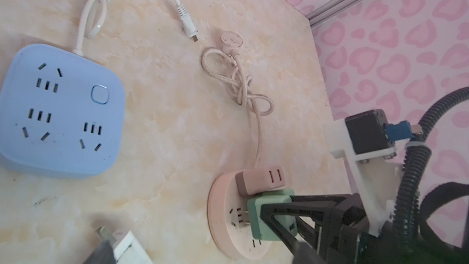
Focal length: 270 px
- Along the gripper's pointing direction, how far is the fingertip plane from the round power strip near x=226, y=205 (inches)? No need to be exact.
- roughly 7 in
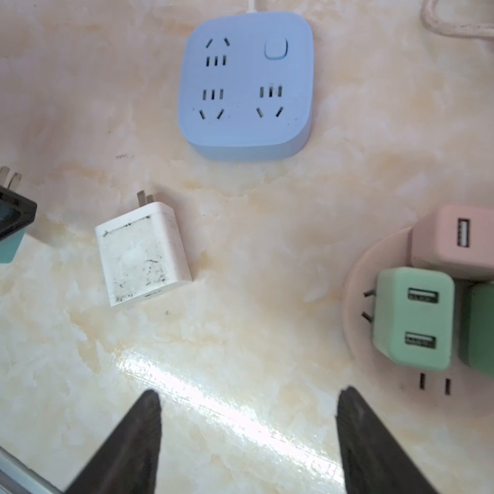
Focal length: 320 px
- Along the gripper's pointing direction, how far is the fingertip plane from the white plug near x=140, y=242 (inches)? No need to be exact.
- roughly 5 in
